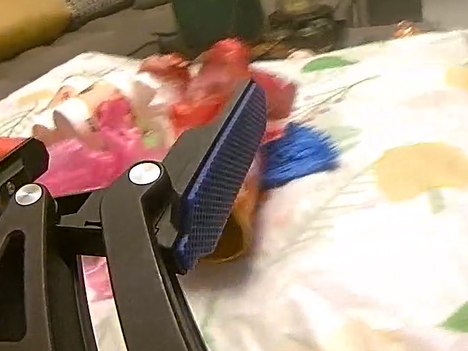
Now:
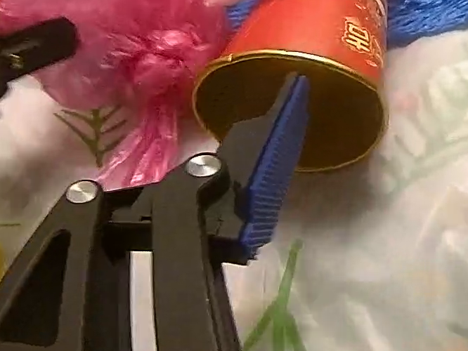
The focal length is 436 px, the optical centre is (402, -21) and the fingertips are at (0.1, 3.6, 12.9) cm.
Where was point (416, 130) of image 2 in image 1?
[280, 235]
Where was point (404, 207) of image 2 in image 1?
[268, 276]
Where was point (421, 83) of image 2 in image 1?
[289, 208]
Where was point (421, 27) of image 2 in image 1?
[293, 172]
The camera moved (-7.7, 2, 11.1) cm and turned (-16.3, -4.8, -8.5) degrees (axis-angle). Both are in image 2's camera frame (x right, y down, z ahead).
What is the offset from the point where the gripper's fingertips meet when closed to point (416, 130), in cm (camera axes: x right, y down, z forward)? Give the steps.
Same point in image 1: (280, 235)
Lens distortion: too large to triangulate
Depth ≈ 15.7 cm
Right of the camera ≈ 0.5 cm
Down from the camera ≈ 5.7 cm
Offset = (right, down, depth) - fingertips = (0.5, 5.7, 15.7) - (0.1, 3.6, 12.9) = (0.4, 2.1, 2.8) cm
Between the fingers? no
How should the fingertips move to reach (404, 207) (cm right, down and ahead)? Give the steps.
Same point in image 1: (268, 276)
Lens distortion: too large to triangulate
Depth ≈ 12.8 cm
Right of the camera ≈ 0.1 cm
Down from the camera ≈ 7.4 cm
Offset = (right, down, depth) - fingertips = (0.1, 7.4, 12.8) - (0.1, 3.6, 12.9) = (0.0, 3.8, -0.1) cm
Between the fingers? no
